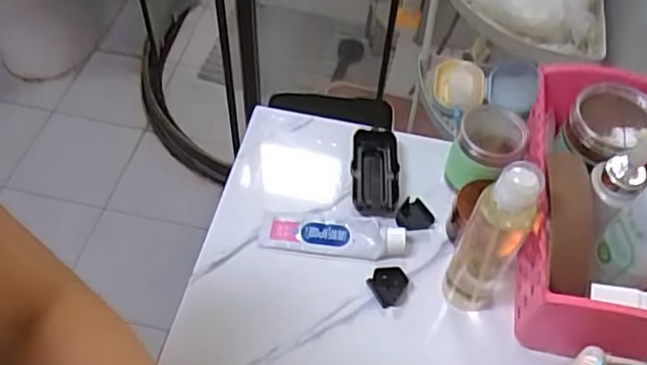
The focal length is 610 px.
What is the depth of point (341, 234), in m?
0.644
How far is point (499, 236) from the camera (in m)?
0.529
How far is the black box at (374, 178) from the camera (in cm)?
71.1
